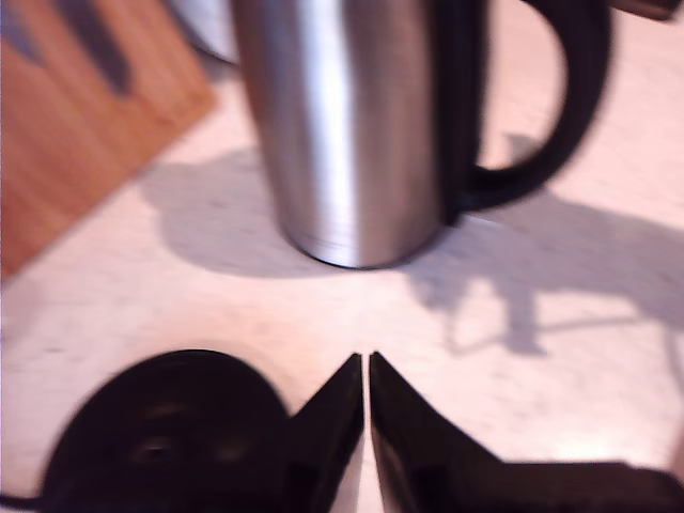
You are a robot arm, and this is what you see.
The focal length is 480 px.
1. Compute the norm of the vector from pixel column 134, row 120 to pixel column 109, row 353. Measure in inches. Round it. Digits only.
8
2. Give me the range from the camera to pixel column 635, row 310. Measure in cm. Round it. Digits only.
34
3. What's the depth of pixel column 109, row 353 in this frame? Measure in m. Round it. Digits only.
0.34
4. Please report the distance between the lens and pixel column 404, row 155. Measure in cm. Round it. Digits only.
29
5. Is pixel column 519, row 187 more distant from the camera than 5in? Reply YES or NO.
YES.
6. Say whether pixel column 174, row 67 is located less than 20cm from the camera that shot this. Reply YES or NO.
NO.
